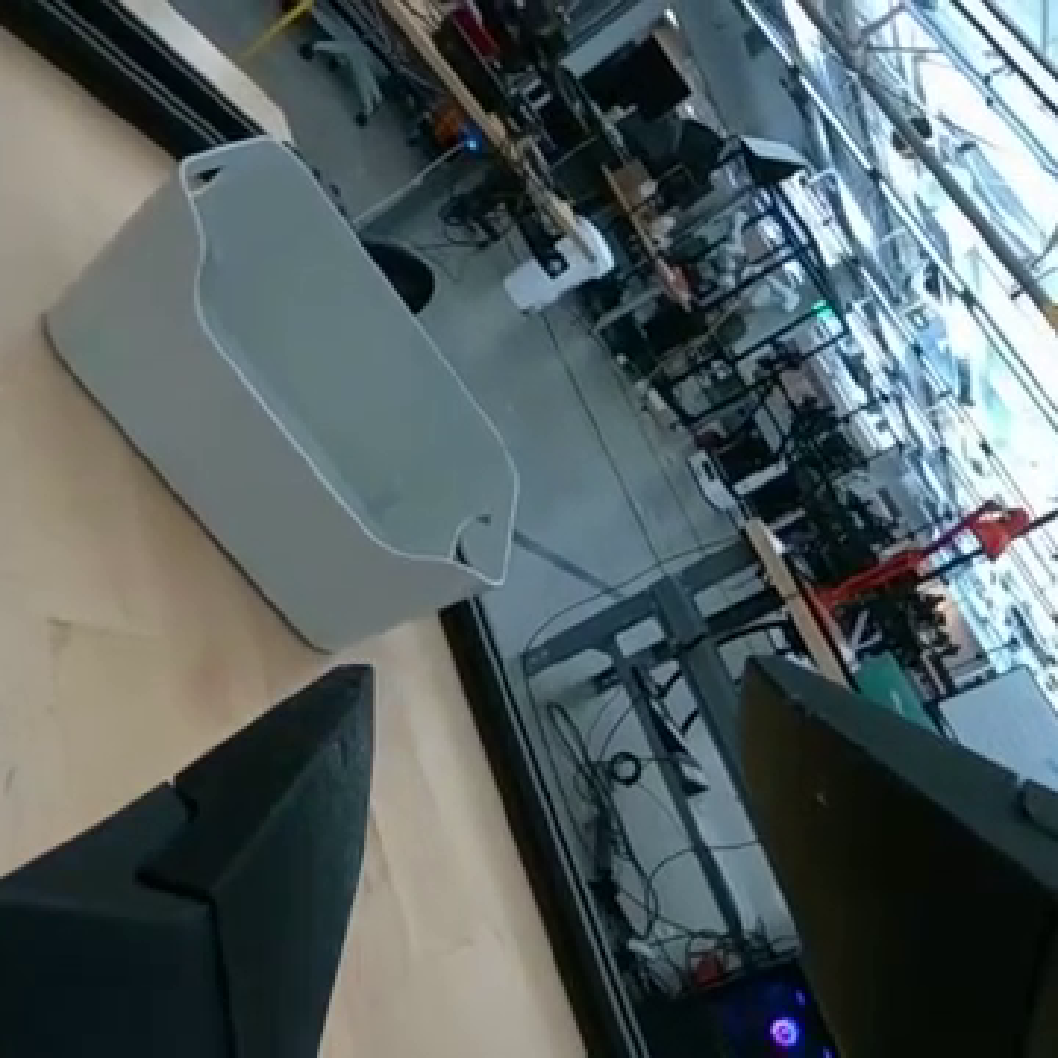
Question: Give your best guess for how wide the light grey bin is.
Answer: 0.184m

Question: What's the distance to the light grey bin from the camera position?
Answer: 0.337m

